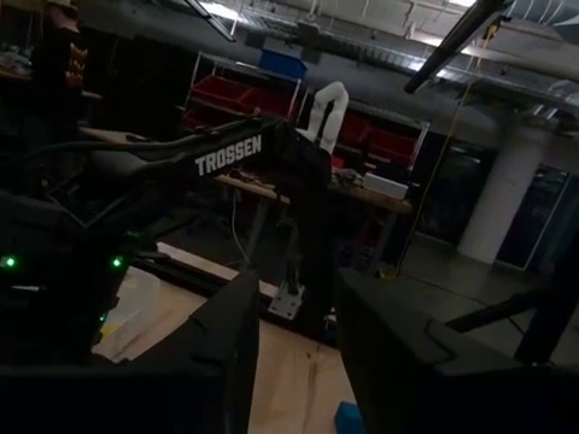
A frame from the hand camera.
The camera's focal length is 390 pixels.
How much distance separates the camera from pixel x=21, y=134 (m)? Round it. Answer in a sentence.

Seen from the camera, pixel x=21, y=134 lies at a depth of 3.0 meters.

What's the depth to pixel x=1, y=60 (m)? Round it. Answer in a sentence.

The depth at pixel x=1, y=60 is 3.1 meters.

From this vantage point, how far off is pixel x=273, y=76 (m)? Round it. Answer in a sentence.

Pixel x=273, y=76 lies at roughly 4.2 meters from the camera.

Can you tell how far pixel x=177, y=53 is from the camera (m)? Round it. Answer in a sentence.

The depth of pixel x=177, y=53 is 4.1 meters.

Work out how far pixel x=280, y=322 is from the camera's viewpoint. In m, please. Round it. Answer in a sentence.

The distance from the camera to pixel x=280, y=322 is 0.7 meters.

What distance is pixel x=290, y=31 from the camera at (m)? Round it. Answer in a sentence.

The z-distance from the camera to pixel x=290, y=31 is 4.5 meters.

what is distance between pixel x=21, y=134 and pixel x=273, y=76
In m, please. Round it. Answer in a sentence.

A string stretched from pixel x=21, y=134 to pixel x=273, y=76 would measure 2.5 meters.

